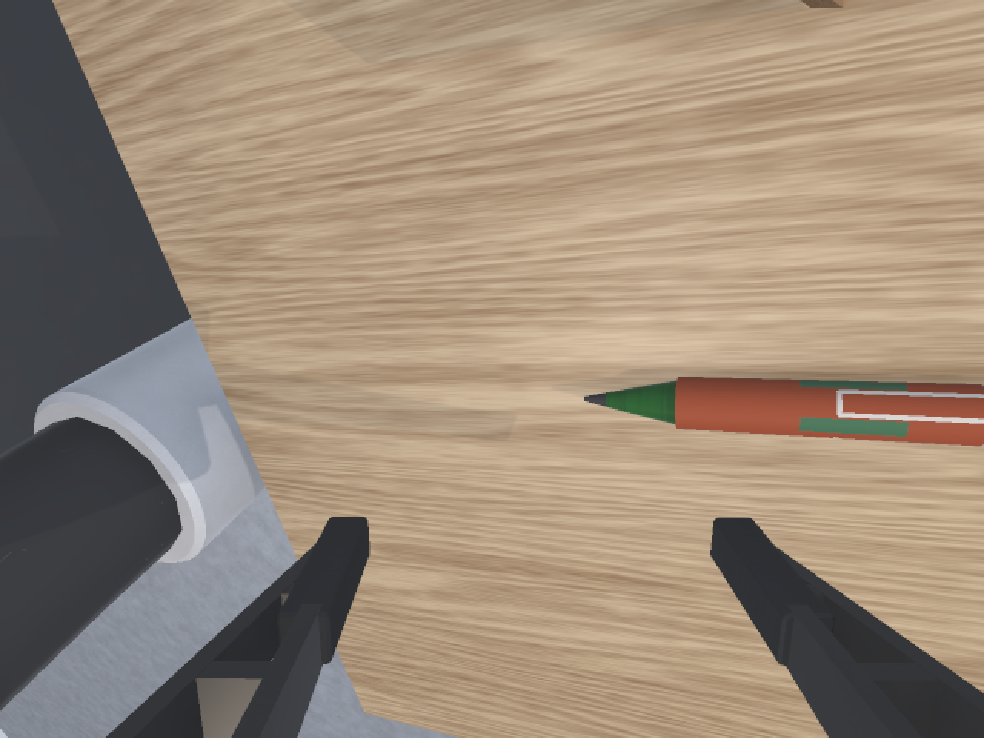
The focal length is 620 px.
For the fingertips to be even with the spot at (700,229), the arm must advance 33 mm.
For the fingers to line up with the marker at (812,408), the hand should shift 65 mm right.
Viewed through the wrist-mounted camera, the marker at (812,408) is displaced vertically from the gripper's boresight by 22 mm up.
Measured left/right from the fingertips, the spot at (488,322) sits 11 mm left.
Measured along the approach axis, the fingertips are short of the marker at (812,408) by 20 mm.
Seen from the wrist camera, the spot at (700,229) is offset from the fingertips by 39 mm right.
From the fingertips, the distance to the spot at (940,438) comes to 92 mm.
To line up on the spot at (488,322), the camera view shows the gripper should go up.
